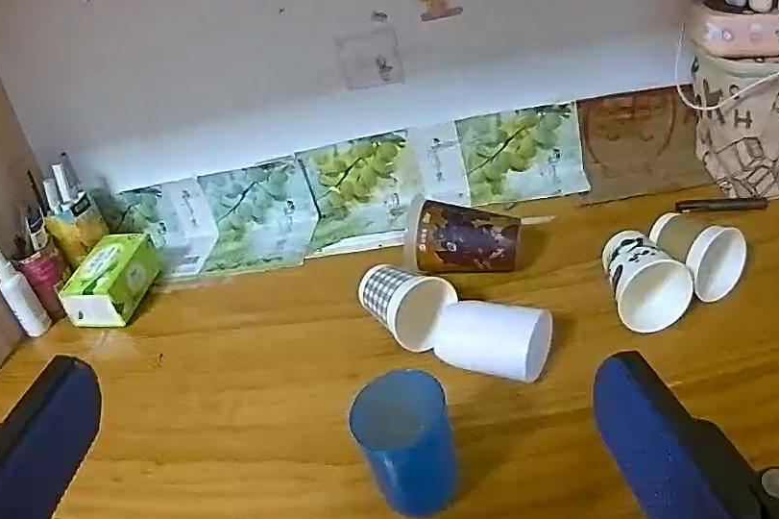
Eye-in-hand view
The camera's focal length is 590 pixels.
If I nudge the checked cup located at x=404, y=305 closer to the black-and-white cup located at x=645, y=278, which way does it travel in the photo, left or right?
Right.
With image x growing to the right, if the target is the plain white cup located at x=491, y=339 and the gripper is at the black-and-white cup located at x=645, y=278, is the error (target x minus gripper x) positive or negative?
Negative.
